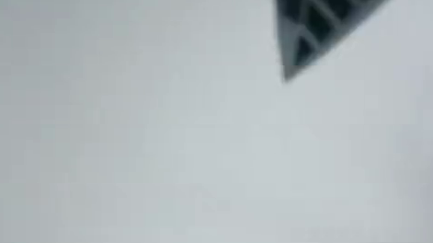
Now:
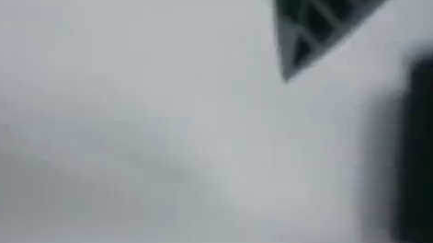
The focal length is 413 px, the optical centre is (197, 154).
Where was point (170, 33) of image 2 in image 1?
[111, 118]
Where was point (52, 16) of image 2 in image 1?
[51, 115]
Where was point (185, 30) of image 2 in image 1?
[119, 116]
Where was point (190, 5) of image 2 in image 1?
[120, 103]
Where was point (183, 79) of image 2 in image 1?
[120, 140]
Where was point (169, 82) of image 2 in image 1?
[113, 142]
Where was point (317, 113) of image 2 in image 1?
[190, 150]
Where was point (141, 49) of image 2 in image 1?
[97, 127]
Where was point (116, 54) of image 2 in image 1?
[84, 131]
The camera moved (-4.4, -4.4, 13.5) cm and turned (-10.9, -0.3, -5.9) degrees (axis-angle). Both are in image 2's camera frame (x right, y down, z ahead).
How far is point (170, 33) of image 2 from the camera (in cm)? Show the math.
Match in image 1: (111, 118)
Lens distortion: small
With the camera's turn undone = (111, 118) rotated by (10.9, 0.3, 5.9) degrees = (119, 28)
Shift in x = 119 - 170 = -51 px
Pixels from centre = 119 - 197 = -78 px
Depth = (focal length · move right - pixels from centre · move ahead) / shift = (413 · (-4.4) - (-78) · 13.5) / (-51) = (-1817.2 - (-1053)) / (-51) = -764.2 / (-51) = 15.0 cm
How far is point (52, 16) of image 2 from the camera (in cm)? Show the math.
Match in image 1: (51, 115)
Lens distortion: small
With the camera's turn undone = (51, 115) rotated by (10.9, 0.3, 5.9) degrees = (57, 18)
Shift in x = 57 - 52 = 5 px, too small to triangulate
Estimated depth ≈ 15.4 cm
